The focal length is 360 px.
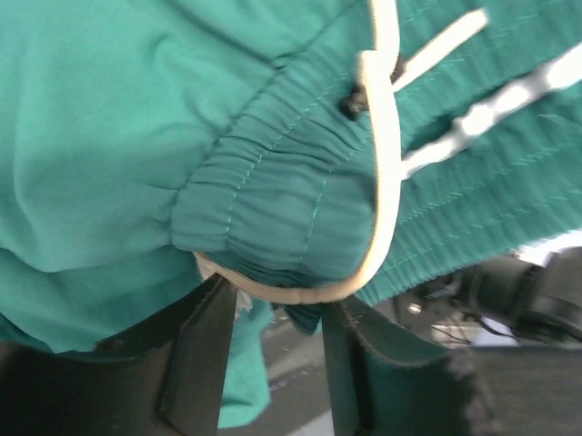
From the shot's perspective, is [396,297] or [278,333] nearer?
[278,333]

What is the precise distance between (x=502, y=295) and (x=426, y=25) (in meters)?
0.27

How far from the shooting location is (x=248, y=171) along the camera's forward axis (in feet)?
0.38

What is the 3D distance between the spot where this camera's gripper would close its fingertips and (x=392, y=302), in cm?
20.6

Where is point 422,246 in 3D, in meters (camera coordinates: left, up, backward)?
(-0.047, -0.010, -0.131)

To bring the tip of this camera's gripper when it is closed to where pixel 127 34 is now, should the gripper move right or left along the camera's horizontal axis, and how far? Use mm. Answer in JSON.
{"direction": "left", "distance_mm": 38}

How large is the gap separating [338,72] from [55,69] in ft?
0.26

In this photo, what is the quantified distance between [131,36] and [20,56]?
2.8cm

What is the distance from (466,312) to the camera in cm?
33.7

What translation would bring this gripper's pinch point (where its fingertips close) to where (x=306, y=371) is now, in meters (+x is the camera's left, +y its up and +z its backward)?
(-0.016, -0.097, -0.136)

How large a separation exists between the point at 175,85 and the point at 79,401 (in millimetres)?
90

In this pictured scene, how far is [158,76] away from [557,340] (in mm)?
295

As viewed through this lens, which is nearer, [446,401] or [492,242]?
[446,401]

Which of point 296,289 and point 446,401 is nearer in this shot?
point 446,401

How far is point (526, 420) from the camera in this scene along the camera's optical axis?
0.03 meters

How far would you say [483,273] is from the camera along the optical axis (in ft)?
1.06

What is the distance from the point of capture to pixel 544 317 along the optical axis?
25.6 cm

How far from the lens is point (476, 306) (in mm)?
320

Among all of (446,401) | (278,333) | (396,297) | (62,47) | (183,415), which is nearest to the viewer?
(446,401)

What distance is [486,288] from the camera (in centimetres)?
31.4

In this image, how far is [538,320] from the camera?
25.8 centimetres

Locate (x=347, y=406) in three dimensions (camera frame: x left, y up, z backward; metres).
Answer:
(-0.011, -0.039, -0.073)

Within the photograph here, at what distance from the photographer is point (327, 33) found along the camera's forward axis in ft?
0.35

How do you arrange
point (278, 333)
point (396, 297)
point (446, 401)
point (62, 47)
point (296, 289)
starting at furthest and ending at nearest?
point (396, 297) > point (278, 333) > point (296, 289) > point (62, 47) > point (446, 401)

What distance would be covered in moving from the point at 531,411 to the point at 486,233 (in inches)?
3.99

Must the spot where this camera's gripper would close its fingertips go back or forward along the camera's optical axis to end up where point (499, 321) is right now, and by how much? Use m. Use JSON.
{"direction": "forward", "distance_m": 0.152}

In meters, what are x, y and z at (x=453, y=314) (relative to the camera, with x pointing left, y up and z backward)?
(-0.159, -0.095, -0.357)
